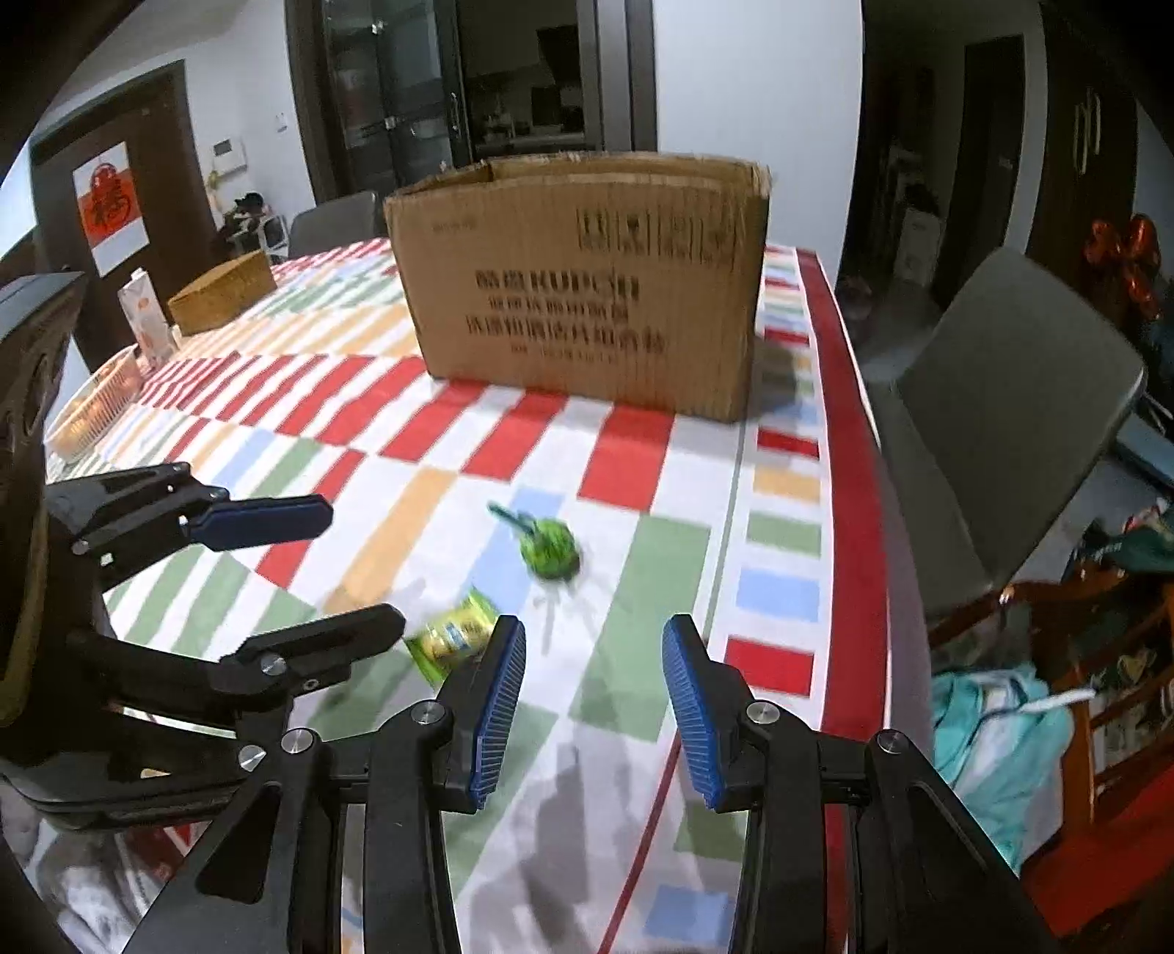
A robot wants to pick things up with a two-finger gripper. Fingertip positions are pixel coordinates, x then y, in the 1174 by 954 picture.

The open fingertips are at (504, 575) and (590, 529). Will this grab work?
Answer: Yes

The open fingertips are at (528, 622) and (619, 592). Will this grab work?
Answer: No

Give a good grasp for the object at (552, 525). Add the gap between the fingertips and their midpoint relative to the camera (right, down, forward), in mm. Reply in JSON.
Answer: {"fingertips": [[504, 558], [585, 528]], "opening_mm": 42, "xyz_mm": [-23, 18, 217]}

